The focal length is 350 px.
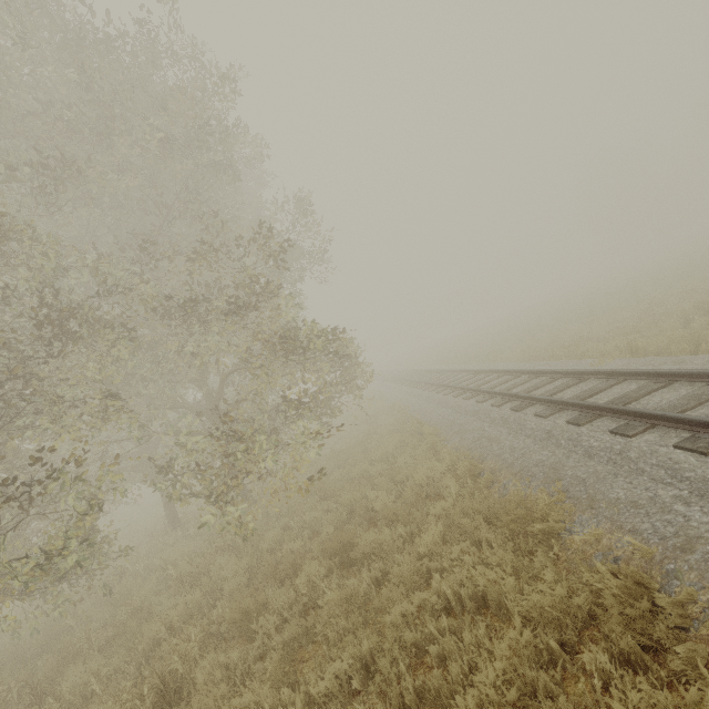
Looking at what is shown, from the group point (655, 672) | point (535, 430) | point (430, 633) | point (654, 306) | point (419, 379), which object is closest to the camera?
point (655, 672)

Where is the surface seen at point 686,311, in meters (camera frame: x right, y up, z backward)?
(10.86, 1.40, -11.60)

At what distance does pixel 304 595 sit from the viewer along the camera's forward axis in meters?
6.25

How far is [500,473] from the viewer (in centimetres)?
664

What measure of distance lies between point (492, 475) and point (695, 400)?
132 inches

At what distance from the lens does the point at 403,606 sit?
427 cm

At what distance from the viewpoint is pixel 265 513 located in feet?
34.6

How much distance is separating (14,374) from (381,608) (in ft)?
20.9

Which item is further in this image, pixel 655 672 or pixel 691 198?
pixel 691 198

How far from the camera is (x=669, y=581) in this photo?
329 centimetres

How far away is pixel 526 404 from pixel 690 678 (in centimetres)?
631

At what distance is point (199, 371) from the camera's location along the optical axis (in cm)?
1065

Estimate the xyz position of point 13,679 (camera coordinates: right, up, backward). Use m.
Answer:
(-6.34, -6.05, -6.59)

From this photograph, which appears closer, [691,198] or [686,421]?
[686,421]

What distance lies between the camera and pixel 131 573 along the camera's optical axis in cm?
1022

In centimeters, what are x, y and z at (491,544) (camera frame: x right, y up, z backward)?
(201, -279, -521)

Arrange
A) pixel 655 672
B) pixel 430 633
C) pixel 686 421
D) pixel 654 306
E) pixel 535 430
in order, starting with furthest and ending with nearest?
pixel 654 306 → pixel 535 430 → pixel 686 421 → pixel 430 633 → pixel 655 672

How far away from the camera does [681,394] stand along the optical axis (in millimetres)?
5988

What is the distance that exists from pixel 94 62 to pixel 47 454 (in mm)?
10021

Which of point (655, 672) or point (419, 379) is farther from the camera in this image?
point (419, 379)

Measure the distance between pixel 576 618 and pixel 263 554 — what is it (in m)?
6.31

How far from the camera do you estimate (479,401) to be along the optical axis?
426 inches
